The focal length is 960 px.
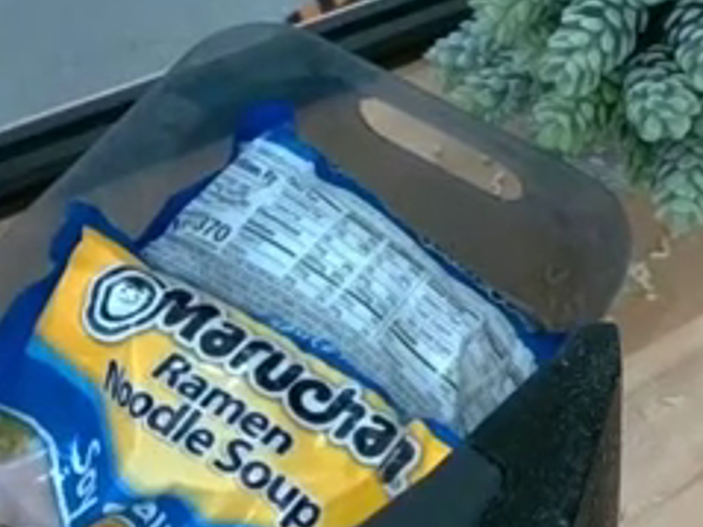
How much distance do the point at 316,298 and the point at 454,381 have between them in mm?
47

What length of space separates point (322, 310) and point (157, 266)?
4.9 cm

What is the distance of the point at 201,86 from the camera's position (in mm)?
299

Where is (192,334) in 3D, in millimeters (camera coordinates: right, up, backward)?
(-38, -17, -257)

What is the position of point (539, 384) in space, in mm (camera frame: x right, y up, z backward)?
(17, -11, -87)

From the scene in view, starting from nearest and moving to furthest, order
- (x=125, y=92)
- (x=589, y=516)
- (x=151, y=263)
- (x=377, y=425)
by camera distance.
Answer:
(x=589, y=516)
(x=377, y=425)
(x=151, y=263)
(x=125, y=92)

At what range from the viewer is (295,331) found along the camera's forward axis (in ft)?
0.907

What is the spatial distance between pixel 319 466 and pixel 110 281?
7.4 centimetres

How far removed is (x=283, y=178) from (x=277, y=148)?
0.011 meters

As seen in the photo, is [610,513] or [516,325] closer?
[610,513]

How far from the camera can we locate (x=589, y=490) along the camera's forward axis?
0.228 ft

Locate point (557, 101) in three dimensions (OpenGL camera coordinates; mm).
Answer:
(58, 46, -264)

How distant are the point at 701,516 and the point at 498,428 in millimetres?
250

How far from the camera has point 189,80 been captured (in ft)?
0.971

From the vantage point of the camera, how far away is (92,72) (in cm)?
148.6

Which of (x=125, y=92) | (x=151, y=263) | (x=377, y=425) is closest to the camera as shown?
(x=377, y=425)

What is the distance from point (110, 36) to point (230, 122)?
1281mm

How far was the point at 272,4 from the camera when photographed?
1537 mm

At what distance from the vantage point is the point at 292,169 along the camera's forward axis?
12.01 inches

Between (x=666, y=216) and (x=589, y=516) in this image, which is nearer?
(x=589, y=516)

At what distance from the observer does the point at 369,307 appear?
287 mm

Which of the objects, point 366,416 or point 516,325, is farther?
point 516,325

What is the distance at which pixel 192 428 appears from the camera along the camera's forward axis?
244mm
